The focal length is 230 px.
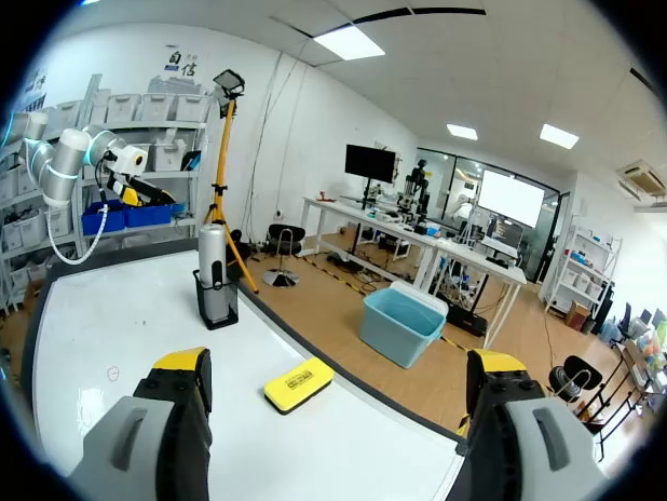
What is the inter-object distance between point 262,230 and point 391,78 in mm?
2877

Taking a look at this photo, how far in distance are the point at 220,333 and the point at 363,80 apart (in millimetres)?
3766

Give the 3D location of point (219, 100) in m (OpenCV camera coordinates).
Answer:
(-1.074, -1.403, 1.599)

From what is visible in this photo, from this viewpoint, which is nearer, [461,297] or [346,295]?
[346,295]

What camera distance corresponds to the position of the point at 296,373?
1.000 ft

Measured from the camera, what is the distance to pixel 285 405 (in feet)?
0.807

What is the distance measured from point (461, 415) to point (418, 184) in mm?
3297

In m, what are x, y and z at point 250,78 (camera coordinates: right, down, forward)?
(-0.979, -2.017, 1.974)

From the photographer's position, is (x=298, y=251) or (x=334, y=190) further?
(x=334, y=190)

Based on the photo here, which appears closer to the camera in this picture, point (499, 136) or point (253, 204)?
point (253, 204)

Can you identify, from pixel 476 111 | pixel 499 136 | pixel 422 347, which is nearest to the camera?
pixel 422 347

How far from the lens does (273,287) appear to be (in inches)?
81.04

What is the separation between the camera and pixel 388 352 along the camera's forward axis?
1.415m

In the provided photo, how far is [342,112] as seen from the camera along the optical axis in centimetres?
324.1

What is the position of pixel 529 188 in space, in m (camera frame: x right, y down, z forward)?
(1.638, -0.534, 1.330)

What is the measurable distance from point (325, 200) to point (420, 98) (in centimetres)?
247.7

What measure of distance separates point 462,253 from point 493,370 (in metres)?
1.749

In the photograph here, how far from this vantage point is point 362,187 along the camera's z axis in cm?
429.0

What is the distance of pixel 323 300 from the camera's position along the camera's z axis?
2.012m

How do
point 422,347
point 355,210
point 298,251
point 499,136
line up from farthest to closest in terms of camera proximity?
point 499,136 > point 355,210 > point 298,251 > point 422,347

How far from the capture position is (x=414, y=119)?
402.5 centimetres

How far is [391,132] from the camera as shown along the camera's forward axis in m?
4.396

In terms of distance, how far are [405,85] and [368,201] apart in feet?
6.420
